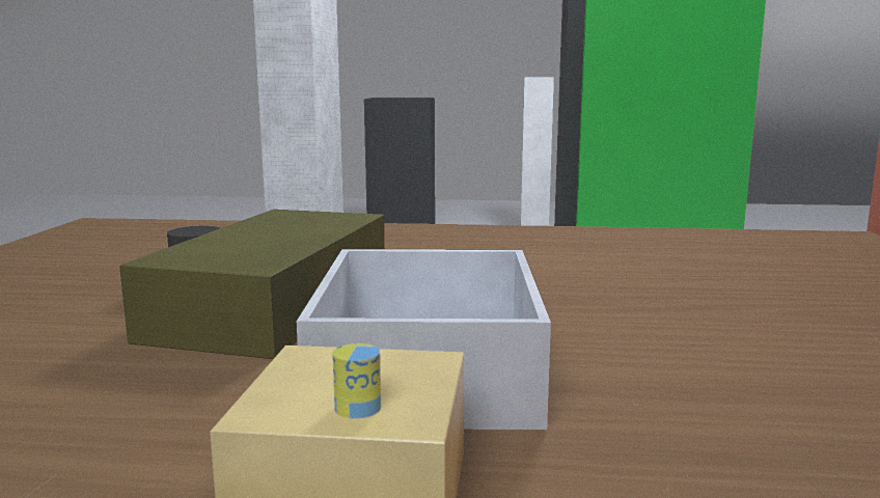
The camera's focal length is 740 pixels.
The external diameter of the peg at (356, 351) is 0.020 metres.
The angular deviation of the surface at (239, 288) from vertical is 0°.
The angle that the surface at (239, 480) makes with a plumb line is 0°.
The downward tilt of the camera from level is 13°.
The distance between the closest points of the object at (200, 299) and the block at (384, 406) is 0.125 metres.
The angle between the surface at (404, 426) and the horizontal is 0°.
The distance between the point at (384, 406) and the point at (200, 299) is 0.254 metres.
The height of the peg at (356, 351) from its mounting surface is 0.025 metres.
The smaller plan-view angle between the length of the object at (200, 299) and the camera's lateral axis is 75°.
